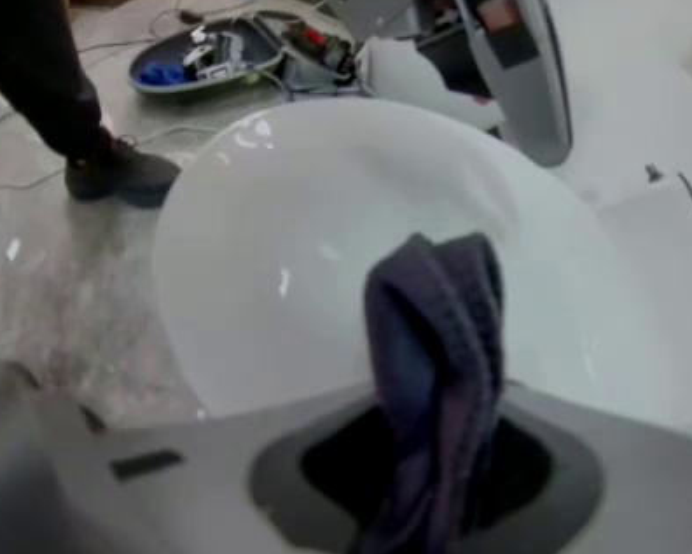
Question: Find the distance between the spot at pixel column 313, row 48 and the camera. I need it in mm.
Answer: Around 755 mm.

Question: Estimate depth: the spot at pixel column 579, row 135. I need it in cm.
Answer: Around 60.7 cm.

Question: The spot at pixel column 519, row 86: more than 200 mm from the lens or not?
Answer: no

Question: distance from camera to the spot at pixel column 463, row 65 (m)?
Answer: About 0.132 m.

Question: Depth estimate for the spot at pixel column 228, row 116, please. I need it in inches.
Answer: It's about 26.6 in away.

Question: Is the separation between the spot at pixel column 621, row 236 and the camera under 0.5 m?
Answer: yes

